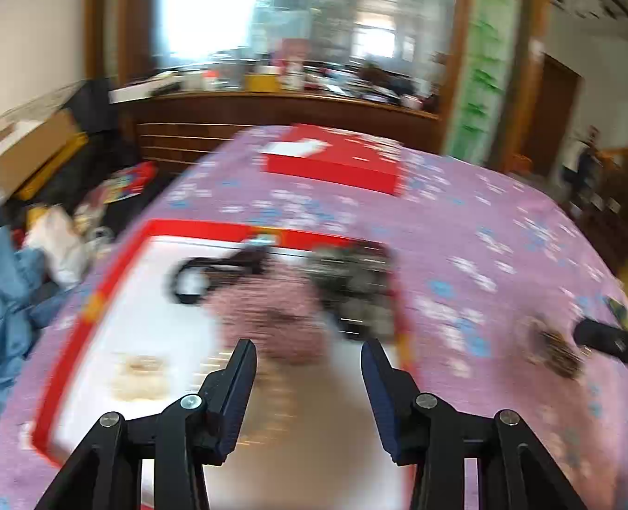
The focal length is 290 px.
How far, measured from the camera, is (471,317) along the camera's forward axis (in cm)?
26.0

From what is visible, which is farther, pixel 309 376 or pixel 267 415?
pixel 309 376

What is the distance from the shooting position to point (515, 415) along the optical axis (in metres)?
0.059

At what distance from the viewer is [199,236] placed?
29.1 cm

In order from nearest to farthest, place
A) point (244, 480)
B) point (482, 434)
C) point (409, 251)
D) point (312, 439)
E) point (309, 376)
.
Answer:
point (482, 434) < point (244, 480) < point (312, 439) < point (309, 376) < point (409, 251)

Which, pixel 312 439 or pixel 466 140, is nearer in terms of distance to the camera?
pixel 312 439

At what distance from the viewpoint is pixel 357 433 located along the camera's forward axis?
165 millimetres

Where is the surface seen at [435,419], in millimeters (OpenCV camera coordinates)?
(34, 45, 64)

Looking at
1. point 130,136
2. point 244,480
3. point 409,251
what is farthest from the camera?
point 130,136

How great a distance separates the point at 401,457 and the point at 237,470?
0.435 ft

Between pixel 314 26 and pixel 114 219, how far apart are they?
0.941 m

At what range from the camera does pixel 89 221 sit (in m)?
0.735

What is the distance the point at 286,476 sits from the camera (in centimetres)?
13.8

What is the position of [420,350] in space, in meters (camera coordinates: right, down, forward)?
(0.092, 0.081, 0.225)

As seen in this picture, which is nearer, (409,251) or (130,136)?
(409,251)

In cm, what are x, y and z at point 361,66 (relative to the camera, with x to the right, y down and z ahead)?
(15.2, -61.0, 76.8)

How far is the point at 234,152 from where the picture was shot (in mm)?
521

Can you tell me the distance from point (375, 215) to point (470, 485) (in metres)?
0.341

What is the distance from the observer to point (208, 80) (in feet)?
2.500

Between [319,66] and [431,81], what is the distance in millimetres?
384

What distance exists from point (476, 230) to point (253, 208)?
34.0 centimetres

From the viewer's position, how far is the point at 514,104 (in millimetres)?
667

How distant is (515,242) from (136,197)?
1044 millimetres
